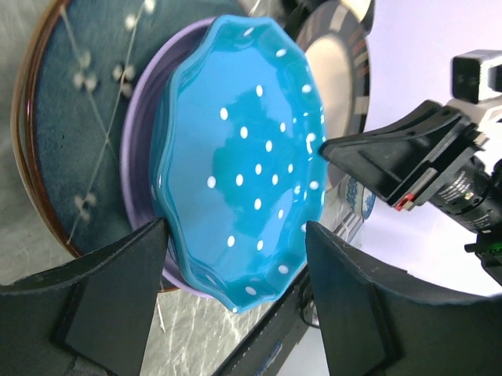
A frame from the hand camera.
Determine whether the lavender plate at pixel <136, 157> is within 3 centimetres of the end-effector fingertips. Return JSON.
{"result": false}

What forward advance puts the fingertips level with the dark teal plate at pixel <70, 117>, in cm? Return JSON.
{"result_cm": 2.8}

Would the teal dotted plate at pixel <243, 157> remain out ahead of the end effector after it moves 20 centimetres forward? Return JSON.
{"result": false}

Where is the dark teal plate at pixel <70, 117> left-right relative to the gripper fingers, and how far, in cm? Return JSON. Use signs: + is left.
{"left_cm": 7.4}

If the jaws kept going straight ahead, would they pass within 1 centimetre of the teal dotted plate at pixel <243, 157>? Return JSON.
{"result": false}

